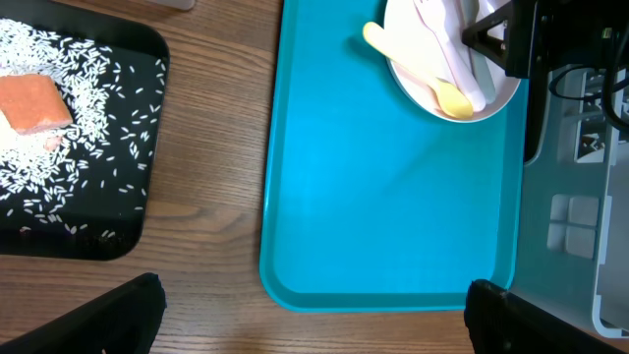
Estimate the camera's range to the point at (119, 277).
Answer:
28.0 cm
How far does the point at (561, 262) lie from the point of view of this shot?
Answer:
33.8 cm
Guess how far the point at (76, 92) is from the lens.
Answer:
26.7 cm
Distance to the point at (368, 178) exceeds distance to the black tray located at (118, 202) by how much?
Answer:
6.6 cm
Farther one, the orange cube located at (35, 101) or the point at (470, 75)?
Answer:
The point at (470, 75)
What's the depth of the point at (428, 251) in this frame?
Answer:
36.4 cm
